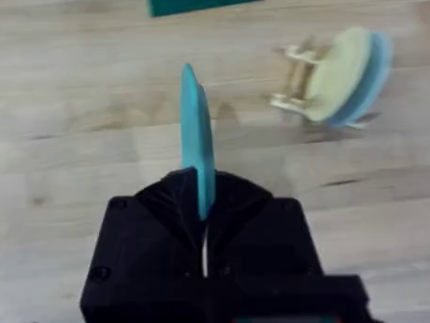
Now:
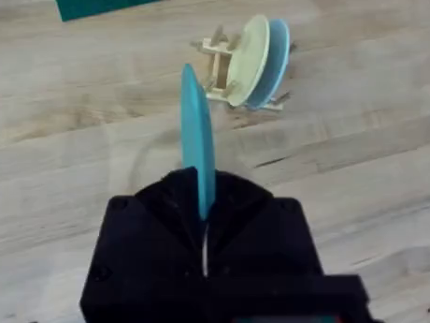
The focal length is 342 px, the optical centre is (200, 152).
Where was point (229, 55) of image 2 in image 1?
[313, 65]
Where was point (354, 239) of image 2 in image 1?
[425, 278]
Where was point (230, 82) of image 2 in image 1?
[312, 94]
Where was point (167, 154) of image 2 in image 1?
[236, 160]
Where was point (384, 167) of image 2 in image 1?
out of view
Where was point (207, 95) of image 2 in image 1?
[283, 104]
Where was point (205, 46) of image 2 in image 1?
[288, 53]
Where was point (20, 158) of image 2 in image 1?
[95, 147]
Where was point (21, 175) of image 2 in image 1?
[94, 163]
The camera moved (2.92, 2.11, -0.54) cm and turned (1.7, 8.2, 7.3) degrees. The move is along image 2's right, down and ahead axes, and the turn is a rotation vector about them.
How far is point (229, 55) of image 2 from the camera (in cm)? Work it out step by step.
In image 1: (313, 65)
Lens distortion: small
Without the rotation = (313, 65) rotated by (-1.7, -8.2, -7.3) degrees = (250, 68)
Shift in x = 250 − 229 = 21 px
Pixels from centre = 250 − 200 = 50 px
Depth = (focal length × move right − pixels from centre × move ahead) ÷ shift = (342 × 2.92 − 50 × (-0.54)) ÷ 21 = (998.64 − (-27)) ÷ 21 = 1025.64 ÷ 21 = 48.8 cm
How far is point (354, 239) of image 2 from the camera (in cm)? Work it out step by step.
In image 1: (425, 278)
Lens distortion: small
Without the rotation = (425, 278) rotated by (-1.7, -8.2, -7.3) degrees = (376, 254)
Shift in x = 376 − 354 = 22 px
Pixels from centre = 376 − 200 = 176 px
Depth = (focal length × move right − pixels from centre × move ahead) ÷ shift = (342 × 2.92 − 176 × (-0.54)) ÷ 22 = (998.64 − (-95.04)) ÷ 22 = 1093.68 ÷ 22 = 49.7 cm
